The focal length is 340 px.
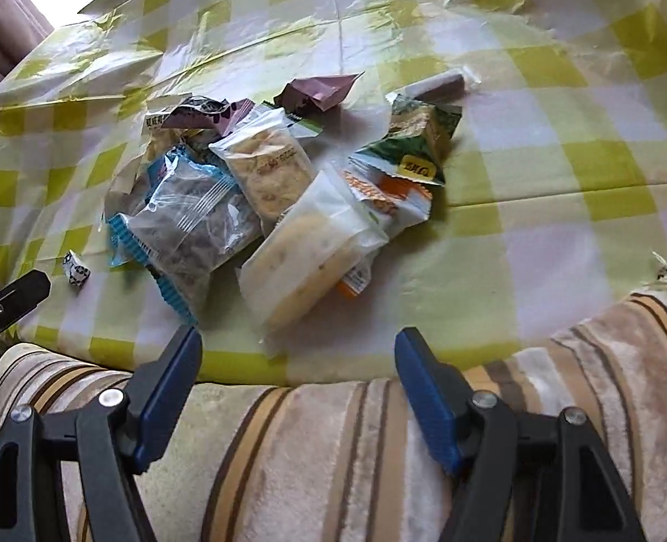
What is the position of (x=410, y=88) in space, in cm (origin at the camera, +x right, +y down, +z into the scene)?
(5.5, -12.1, 20.1)

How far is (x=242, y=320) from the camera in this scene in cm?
18.2

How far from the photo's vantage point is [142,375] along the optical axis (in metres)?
0.080

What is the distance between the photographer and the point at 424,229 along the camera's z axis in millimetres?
172

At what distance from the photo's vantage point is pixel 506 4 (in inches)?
8.26

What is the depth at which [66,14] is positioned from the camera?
38.8cm

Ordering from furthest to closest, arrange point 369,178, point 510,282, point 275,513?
point 369,178 > point 510,282 > point 275,513

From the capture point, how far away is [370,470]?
0.095 meters

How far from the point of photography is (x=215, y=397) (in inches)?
5.85

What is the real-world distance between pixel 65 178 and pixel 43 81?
7.02 inches

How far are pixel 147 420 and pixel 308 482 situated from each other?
0.192ft

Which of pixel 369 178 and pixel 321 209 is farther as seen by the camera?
pixel 369 178

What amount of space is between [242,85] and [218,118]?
0.094 m

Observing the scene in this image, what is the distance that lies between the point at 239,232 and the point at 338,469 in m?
0.135

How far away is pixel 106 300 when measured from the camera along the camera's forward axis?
8.78 inches

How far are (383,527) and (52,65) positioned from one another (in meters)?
0.656

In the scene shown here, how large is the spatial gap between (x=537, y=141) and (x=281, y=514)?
0.742 feet

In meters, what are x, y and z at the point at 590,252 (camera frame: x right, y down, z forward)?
(0.134, -0.006, 0.138)

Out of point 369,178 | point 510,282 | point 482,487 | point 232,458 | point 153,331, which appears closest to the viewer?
point 482,487

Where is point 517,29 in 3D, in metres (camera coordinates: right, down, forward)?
(0.169, -0.202, 0.207)

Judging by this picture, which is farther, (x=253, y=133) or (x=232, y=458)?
(x=253, y=133)

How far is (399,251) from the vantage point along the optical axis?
6.76 inches

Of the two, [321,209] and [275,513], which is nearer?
[275,513]
